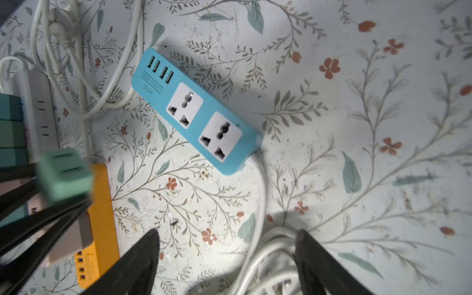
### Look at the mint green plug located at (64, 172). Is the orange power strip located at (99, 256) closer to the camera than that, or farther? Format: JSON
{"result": "farther"}

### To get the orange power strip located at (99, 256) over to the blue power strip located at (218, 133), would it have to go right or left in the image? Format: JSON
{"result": "right"}

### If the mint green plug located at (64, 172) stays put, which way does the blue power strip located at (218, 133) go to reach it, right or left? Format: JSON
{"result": "left"}

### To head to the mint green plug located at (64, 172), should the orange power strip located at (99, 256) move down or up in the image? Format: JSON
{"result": "up"}

